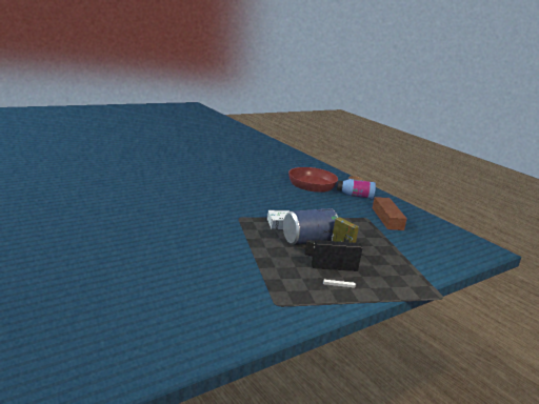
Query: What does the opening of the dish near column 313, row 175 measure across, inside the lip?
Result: 143 millimetres
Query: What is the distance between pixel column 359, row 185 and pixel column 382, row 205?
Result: 130 millimetres
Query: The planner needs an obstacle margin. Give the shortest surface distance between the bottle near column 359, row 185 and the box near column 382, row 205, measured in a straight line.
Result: 53 millimetres
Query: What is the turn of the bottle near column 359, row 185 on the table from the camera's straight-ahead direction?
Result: 87°
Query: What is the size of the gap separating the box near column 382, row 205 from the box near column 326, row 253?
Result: 240 millimetres
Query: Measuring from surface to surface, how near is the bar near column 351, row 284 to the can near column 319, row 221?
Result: 133 millimetres
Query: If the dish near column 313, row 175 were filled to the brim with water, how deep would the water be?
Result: 24 millimetres
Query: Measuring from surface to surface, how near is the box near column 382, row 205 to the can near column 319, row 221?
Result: 179 millimetres
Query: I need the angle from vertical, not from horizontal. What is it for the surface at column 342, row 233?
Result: 0°
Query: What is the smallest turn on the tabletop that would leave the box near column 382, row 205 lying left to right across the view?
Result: 84°
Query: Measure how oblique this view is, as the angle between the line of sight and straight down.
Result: 68°
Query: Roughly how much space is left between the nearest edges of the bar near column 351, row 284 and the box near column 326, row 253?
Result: 50 millimetres
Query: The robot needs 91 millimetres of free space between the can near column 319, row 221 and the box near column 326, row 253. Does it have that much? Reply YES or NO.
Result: NO
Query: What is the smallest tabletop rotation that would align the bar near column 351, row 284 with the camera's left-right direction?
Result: 2°
